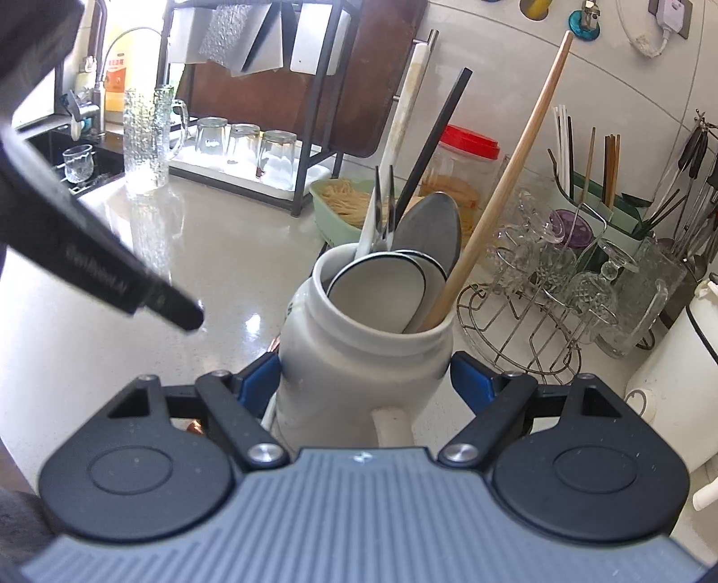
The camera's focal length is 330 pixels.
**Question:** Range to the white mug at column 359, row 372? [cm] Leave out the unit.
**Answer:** 10.5

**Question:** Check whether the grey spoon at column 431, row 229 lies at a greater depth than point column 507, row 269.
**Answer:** no

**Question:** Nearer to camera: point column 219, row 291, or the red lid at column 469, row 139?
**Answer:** point column 219, row 291

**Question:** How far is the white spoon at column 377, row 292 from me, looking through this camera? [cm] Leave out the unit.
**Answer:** 12.0

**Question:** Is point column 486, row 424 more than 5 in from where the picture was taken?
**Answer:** no

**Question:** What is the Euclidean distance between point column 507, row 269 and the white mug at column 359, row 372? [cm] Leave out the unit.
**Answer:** 27.3

